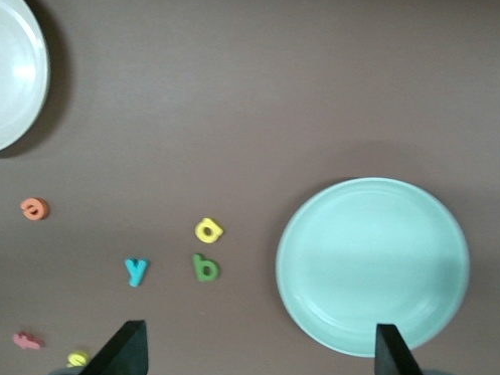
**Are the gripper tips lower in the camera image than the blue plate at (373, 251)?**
yes

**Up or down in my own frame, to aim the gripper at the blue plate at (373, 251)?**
down

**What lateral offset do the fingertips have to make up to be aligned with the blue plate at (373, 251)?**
right by 4.1in

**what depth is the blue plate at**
16.8in

